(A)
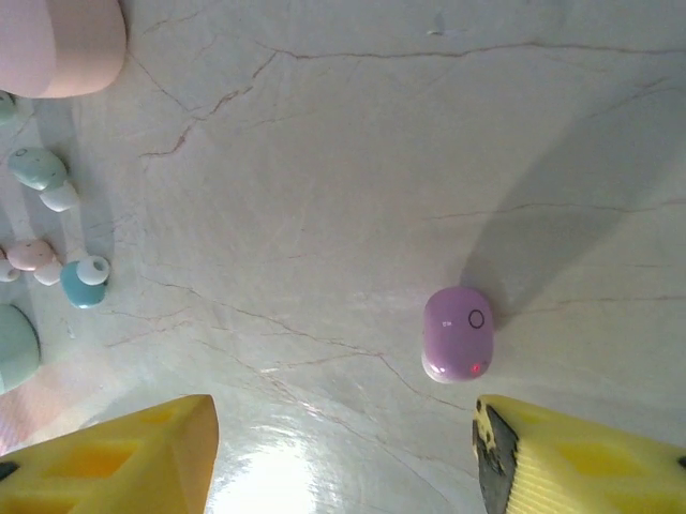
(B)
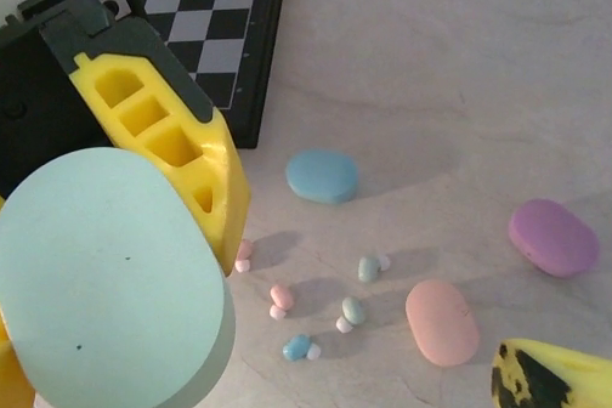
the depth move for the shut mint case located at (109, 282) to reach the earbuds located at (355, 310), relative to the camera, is farther
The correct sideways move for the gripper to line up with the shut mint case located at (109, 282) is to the left.
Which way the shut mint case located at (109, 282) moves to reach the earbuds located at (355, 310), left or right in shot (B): right.
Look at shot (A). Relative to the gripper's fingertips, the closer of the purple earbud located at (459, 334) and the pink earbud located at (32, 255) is the purple earbud.
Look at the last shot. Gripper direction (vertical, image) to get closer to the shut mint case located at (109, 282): up.
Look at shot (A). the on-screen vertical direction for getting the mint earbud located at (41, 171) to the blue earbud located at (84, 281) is down
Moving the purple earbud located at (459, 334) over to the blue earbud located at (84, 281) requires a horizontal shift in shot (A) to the left.
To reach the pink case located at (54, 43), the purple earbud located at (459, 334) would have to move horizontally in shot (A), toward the left.
